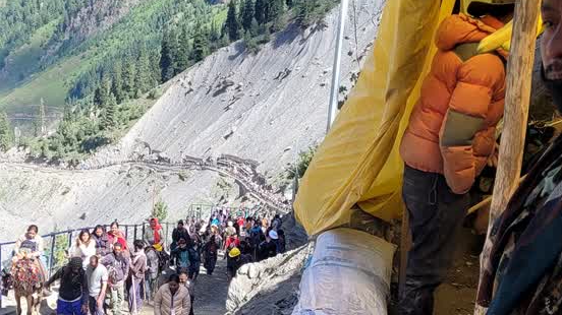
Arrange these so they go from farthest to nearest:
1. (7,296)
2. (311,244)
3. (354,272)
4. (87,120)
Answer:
(87,120), (7,296), (311,244), (354,272)

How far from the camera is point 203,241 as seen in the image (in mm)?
21175

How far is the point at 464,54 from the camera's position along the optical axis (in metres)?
4.42

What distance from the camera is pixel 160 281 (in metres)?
11.2

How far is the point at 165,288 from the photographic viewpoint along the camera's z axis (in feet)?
34.2

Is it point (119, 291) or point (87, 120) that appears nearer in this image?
point (119, 291)

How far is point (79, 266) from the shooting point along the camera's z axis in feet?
32.0

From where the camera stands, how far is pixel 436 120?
4.61m

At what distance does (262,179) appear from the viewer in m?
45.8

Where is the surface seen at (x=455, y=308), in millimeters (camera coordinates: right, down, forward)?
(1400, 1243, 5649)

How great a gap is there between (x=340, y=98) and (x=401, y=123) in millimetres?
45757

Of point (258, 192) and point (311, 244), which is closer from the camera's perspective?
point (311, 244)

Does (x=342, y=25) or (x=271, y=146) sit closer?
(x=342, y=25)

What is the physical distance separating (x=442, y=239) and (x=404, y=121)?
4.74ft

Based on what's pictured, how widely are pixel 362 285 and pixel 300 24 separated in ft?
196

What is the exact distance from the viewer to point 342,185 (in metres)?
6.02

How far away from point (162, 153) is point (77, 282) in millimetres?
50220

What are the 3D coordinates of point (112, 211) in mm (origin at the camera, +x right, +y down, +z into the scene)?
(-13614, 4380, 52578)

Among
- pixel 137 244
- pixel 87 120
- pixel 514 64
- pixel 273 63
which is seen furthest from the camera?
pixel 87 120

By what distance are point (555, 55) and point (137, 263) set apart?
13.9m

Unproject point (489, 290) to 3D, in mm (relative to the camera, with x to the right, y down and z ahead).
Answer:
(610, 400, 2081)

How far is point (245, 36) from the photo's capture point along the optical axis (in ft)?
245

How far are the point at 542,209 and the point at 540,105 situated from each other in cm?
566
